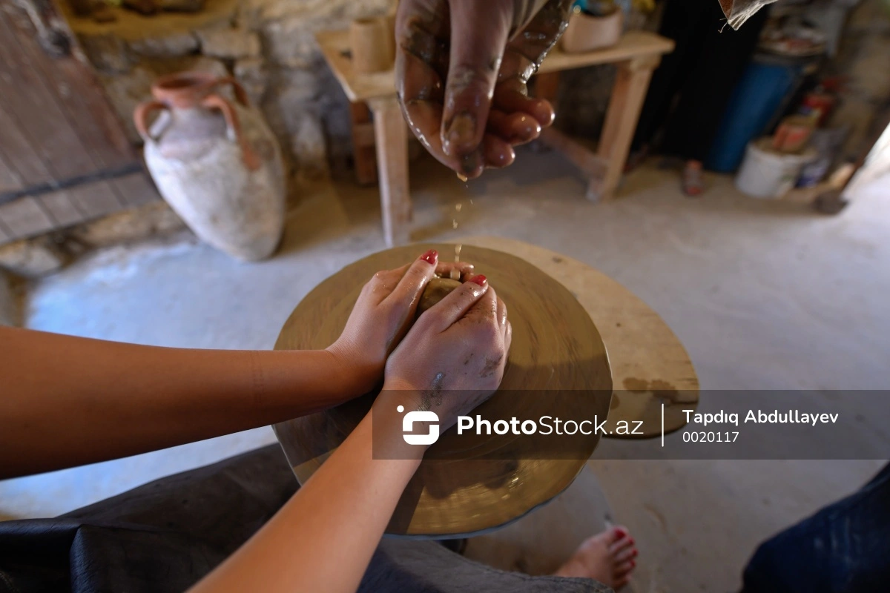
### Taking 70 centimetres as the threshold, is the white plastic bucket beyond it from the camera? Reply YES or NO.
YES

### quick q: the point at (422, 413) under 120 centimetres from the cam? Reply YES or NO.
YES

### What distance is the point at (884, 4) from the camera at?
151 centimetres

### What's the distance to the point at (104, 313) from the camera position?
135 centimetres

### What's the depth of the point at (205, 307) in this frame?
135 centimetres

